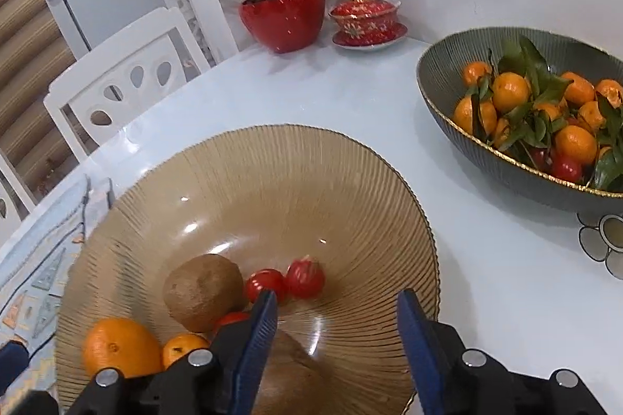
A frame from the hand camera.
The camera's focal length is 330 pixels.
<question>If the big orange at pixel 117,342 were pushed to the left in the image, would it end up nearer the photo's centre?</question>
<answer>no</answer>
<question>Which side of the image centre is crowded by the big orange at pixel 117,342, left or right?</question>
<answer>left</answer>
